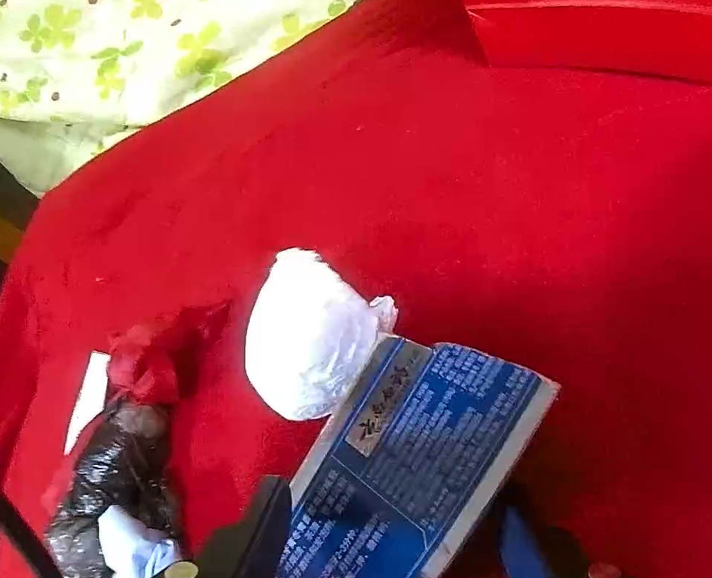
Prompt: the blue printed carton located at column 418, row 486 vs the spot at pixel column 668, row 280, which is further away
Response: The spot at pixel column 668, row 280.

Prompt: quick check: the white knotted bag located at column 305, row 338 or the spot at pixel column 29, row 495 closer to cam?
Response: Going with the white knotted bag located at column 305, row 338.

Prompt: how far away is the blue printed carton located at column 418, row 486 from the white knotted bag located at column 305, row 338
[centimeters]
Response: It's about 4.8 cm.

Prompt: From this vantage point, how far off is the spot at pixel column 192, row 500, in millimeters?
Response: About 196 mm from the camera.

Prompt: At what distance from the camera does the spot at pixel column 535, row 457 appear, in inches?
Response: The depth is 5.0 in.

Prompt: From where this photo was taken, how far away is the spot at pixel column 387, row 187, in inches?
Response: 9.1 in, roughly.

